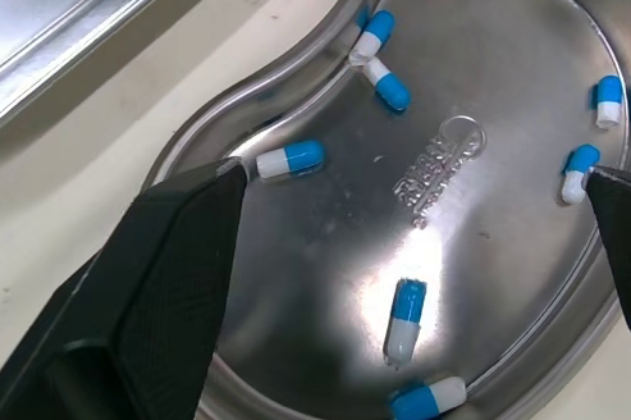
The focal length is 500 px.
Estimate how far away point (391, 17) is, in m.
0.166
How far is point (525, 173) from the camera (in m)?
0.172
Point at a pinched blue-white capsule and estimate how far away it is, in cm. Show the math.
Location: (375, 35)
Edges: (355, 66), (390, 13)
Apparent span = sqrt((390 - 355)^2 + (66 - 13)^2) = 64 px
Real span: about 2.2 cm
Distance from the camera = focal length * real span / apparent span = 500 * 2.2 / 64 = 17.2 cm
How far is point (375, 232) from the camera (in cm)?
15.5
